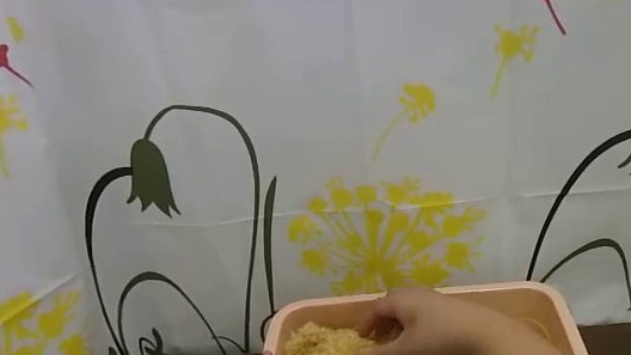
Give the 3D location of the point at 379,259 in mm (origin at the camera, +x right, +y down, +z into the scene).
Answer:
(83, 117, 756)

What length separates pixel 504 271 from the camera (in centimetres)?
74.7

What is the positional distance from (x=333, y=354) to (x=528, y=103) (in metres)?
0.377

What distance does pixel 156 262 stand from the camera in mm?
802

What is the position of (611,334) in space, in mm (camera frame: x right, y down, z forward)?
(428, 248, 772)

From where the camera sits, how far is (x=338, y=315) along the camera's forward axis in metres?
0.602

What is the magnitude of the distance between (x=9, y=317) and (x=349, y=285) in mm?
385

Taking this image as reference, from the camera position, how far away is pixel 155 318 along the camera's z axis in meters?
0.864

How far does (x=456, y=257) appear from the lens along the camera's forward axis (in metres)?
0.747

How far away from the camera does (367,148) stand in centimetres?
68.5

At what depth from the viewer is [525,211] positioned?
2.343 ft

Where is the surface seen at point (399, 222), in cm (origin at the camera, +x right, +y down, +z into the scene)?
(10.5, 6.1, 72.4)

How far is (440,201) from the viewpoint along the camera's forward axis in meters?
0.709

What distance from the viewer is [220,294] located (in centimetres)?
81.0
